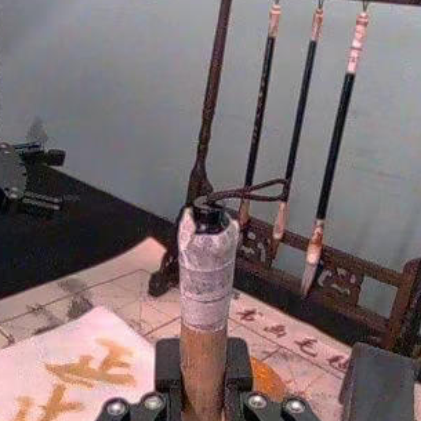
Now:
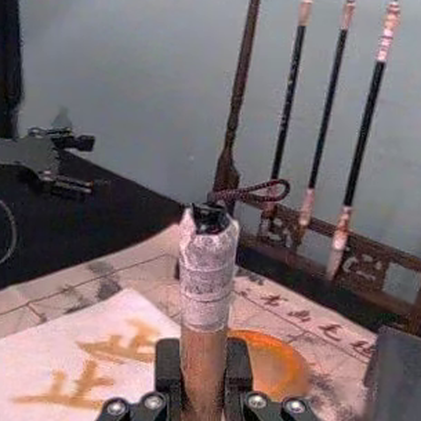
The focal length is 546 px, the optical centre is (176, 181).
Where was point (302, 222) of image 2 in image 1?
[276, 236]
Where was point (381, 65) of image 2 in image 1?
[351, 76]
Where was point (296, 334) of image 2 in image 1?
[271, 350]
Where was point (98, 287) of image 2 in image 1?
[69, 306]
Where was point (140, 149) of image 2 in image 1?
[113, 162]
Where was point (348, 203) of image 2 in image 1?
[321, 216]
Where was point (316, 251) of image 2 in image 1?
[291, 265]
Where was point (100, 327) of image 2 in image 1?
[69, 348]
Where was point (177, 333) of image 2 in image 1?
[149, 352]
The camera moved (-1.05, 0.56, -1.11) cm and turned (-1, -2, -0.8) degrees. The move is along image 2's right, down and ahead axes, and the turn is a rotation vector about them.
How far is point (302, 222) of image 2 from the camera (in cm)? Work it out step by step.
Match in image 1: (276, 236)
Lens distortion: small
With the camera's turn undone = (276, 236) rotated by (1, 2, 0.8) degrees = (295, 228)
Disparity in x = 295 − 302 = -7 px, too small to triangulate
Depth ≈ 55.0 cm
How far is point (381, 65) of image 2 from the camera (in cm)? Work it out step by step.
Match in image 1: (351, 76)
Lens distortion: small
With the camera's turn undone = (351, 76) rotated by (1, 2, 0.8) degrees = (374, 67)
Disparity in x = 374 − 381 = -7 px, too small to triangulate
Depth ≈ 47.4 cm
